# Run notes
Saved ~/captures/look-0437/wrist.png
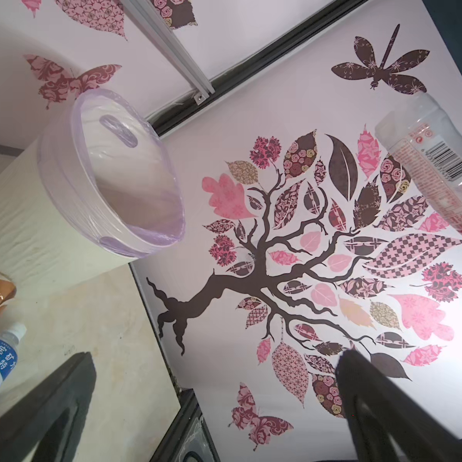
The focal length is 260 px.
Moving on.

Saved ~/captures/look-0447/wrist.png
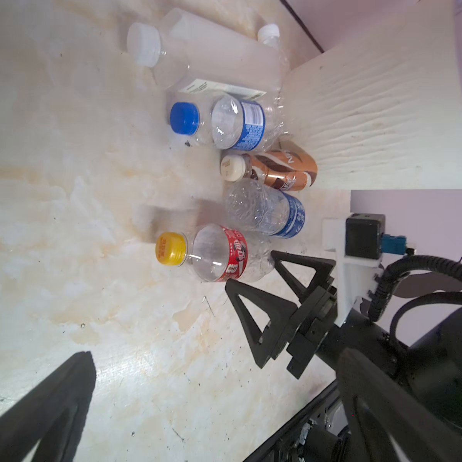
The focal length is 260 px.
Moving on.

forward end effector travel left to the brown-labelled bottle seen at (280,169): 289mm
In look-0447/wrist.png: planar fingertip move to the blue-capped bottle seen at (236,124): 29mm right; 47mm up
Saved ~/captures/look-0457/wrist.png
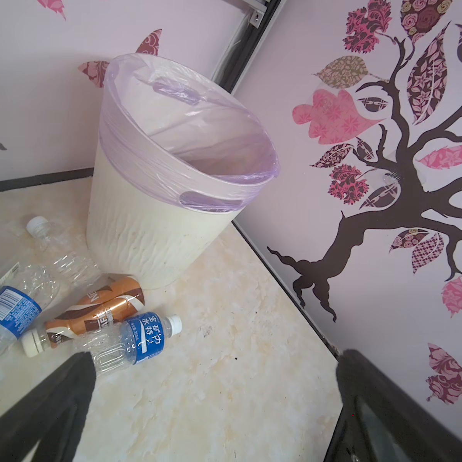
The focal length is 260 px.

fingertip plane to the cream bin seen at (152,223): 247mm
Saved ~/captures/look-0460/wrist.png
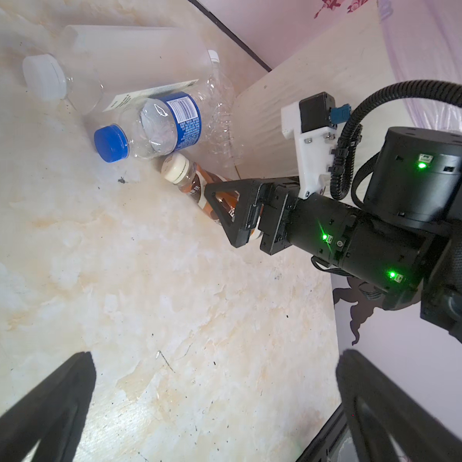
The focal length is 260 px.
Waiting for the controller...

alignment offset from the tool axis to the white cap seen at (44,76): 128mm left; 91mm up
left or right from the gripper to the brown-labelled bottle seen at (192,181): left
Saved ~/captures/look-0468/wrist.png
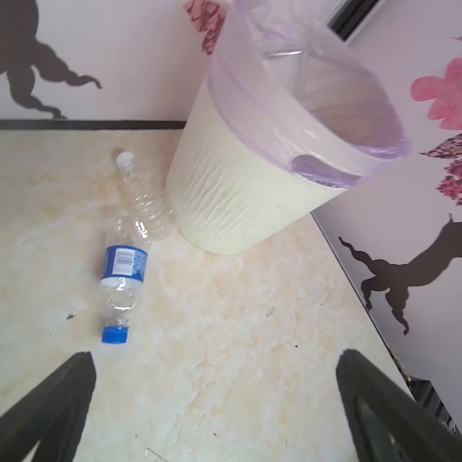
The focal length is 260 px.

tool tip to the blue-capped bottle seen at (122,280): 274mm
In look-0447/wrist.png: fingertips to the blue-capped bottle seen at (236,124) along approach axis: 247mm
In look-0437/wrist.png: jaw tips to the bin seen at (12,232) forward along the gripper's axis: 271mm
